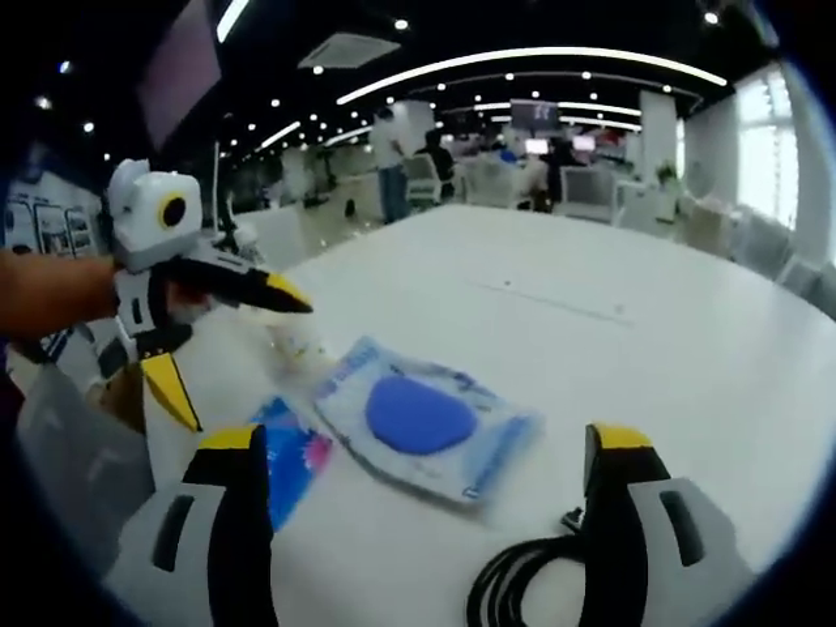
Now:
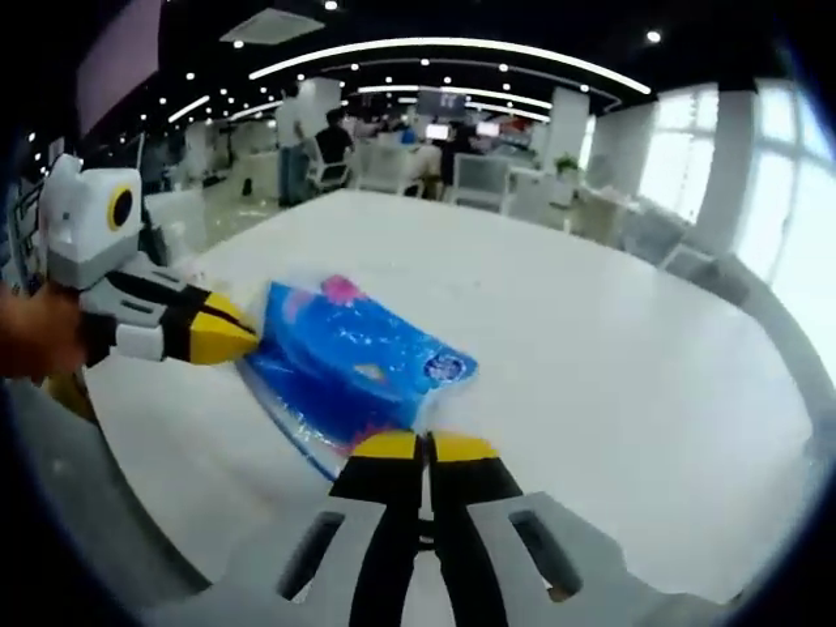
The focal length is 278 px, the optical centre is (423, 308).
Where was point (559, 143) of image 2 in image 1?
[654, 151]
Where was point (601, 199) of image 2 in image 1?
[705, 209]
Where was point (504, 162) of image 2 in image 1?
[609, 173]
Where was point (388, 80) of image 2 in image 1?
[477, 99]
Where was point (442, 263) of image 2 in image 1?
[575, 280]
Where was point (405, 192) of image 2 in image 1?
[517, 207]
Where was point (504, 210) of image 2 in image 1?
[615, 225]
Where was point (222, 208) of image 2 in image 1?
[324, 227]
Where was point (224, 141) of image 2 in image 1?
[322, 165]
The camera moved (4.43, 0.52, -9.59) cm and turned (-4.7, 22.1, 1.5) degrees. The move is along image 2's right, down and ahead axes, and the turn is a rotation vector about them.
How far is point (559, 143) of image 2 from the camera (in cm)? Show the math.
Match in image 1: (654, 151)
Lens distortion: too large to triangulate
Estimated depth ≈ 423.6 cm
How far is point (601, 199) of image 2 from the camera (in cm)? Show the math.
Match in image 1: (705, 209)
Lens distortion: too large to triangulate
Estimated depth ≈ 247.7 cm
